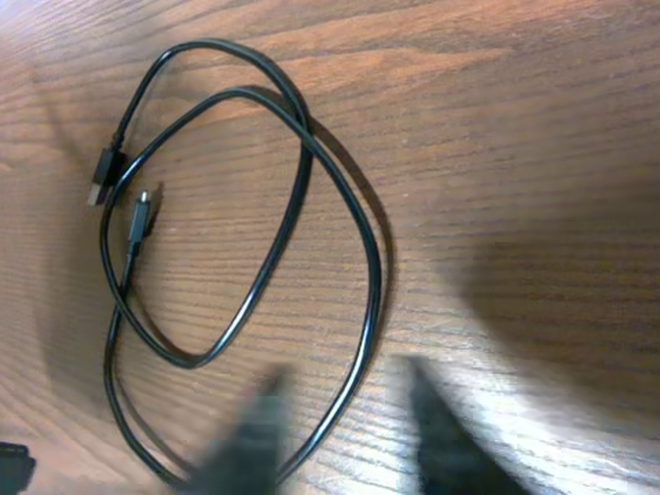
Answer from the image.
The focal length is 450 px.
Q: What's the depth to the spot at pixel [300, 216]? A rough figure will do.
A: 180mm
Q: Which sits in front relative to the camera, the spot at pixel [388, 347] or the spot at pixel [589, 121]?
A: The spot at pixel [589, 121]
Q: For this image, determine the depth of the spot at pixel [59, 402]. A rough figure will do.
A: 270mm
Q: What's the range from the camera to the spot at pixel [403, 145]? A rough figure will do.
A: 158mm
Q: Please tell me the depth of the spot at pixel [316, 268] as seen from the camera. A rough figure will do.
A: 173mm
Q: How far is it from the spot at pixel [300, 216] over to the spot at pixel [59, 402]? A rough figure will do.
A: 205mm
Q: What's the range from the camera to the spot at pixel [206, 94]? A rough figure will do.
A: 225mm
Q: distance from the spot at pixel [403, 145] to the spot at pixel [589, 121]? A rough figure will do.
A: 58mm
